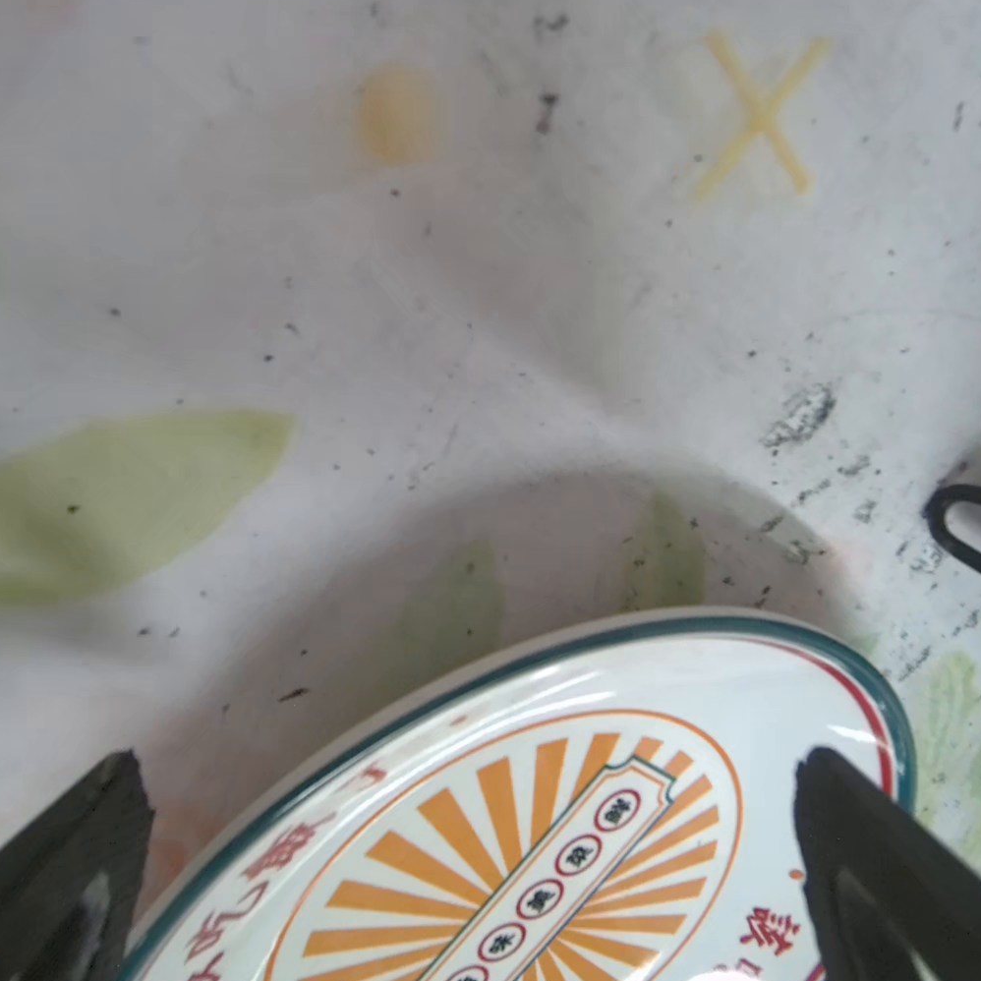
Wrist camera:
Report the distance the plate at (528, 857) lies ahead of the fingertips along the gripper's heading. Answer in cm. 3cm
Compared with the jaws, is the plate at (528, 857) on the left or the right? right
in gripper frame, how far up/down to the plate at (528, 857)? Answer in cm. down 7cm
